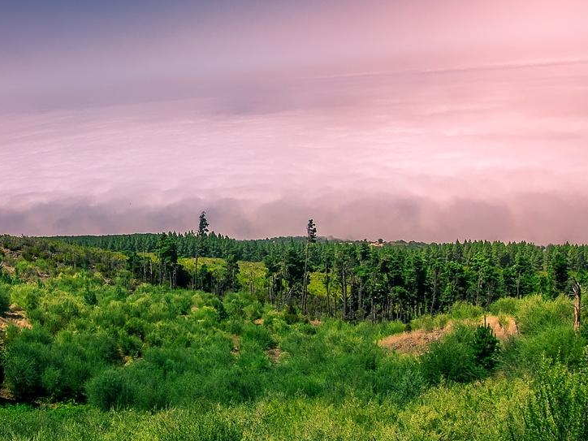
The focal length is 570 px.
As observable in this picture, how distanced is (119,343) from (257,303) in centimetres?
2860

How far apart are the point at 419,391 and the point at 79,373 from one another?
20.4 metres

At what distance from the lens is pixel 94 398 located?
31.4 metres

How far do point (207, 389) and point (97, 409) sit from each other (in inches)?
261

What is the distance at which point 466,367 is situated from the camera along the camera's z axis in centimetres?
3511

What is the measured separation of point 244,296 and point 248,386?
1656 inches

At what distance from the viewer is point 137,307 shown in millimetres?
50339

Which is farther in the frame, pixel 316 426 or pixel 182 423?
pixel 316 426

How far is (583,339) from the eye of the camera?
30099 mm

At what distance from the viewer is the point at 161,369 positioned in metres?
36.6

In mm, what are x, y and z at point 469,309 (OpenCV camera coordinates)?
(12045, 7042, 46997)

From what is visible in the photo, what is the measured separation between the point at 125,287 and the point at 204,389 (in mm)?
34103

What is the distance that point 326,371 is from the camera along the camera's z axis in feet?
123

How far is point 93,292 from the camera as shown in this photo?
173 feet

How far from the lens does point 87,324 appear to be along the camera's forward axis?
4262 cm

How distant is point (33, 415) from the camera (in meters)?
24.9

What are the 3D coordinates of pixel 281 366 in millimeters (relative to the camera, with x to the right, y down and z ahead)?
(-1298, 10489, 40292)

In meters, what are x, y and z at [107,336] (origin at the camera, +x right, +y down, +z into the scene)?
(-14.21, 8.82, 40.10)

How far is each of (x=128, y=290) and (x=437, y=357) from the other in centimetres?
3811
